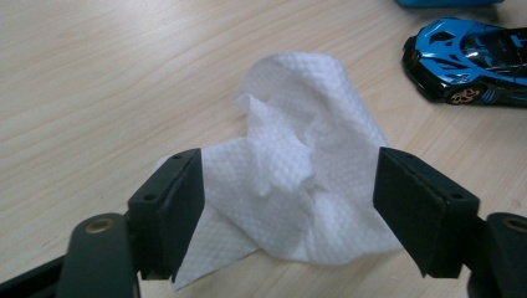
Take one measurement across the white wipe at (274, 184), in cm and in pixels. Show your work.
Actual size ≈ 10.0 cm
Edges: (256, 64), (286, 259)
Size in pixels = sqrt((286 - 256)^2 + (259 - 64)^2) = 197 px
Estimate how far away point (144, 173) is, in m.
0.147
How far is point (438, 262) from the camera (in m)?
0.069
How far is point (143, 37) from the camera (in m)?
0.190
